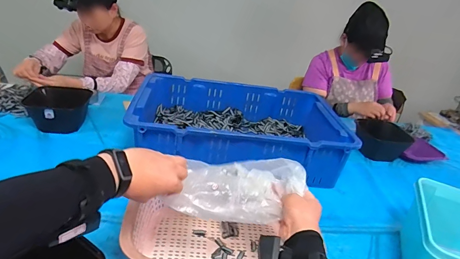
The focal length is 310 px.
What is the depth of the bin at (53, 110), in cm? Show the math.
Opposite edges: (21, 101), (88, 106)
Real size ≈ 22.4 cm
Size in the image = √((88 − 21)² + (106 − 101)²) = 67 px
Distance from the camera = focal length × real size / size in the image = 310 × 22.4 / 67 = 103.6 cm
